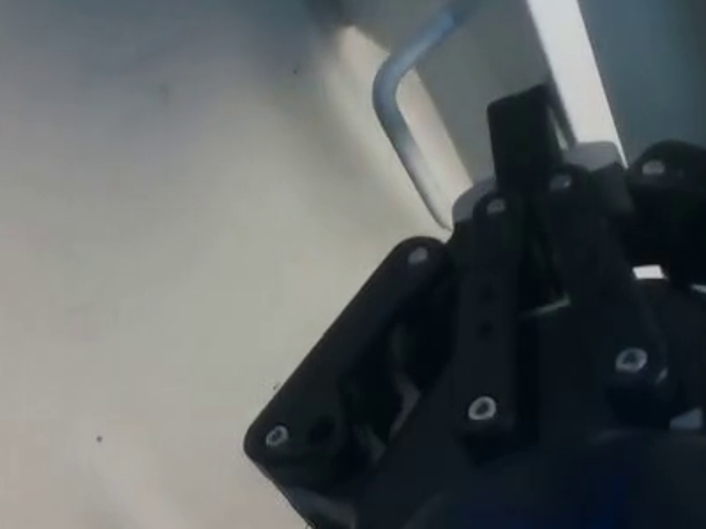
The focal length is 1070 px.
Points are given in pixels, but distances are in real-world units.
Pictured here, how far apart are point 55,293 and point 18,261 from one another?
31mm

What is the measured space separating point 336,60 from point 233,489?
1.054 feet

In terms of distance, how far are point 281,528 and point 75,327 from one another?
281 millimetres

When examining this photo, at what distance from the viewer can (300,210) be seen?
665 millimetres

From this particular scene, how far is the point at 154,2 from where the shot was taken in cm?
54.4

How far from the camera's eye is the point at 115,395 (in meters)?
0.66

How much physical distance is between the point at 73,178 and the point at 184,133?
64 millimetres

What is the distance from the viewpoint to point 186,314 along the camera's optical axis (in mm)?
657

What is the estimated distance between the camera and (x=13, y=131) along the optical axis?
21.18 inches

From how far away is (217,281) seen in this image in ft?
2.16

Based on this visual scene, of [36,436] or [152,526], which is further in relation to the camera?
[152,526]

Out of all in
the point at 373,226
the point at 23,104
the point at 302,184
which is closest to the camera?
the point at 23,104

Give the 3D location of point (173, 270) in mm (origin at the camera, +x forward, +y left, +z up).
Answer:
(635, 105, -4)

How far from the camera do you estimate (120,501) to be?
0.71 meters

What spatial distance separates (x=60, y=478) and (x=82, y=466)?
0.047 feet

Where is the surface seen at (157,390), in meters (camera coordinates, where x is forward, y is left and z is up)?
(0.676, 0.122, -0.079)

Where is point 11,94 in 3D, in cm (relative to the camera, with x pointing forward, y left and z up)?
(52.8, 16.4, 8.2)

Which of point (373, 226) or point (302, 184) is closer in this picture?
point (302, 184)

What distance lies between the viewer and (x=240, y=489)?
768 mm

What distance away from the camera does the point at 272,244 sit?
667 millimetres

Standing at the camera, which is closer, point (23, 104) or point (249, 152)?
point (23, 104)

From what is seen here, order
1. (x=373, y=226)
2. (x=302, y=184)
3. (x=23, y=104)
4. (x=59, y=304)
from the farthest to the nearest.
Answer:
(x=373, y=226) > (x=302, y=184) > (x=59, y=304) > (x=23, y=104)

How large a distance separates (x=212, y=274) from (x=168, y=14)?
0.17 meters
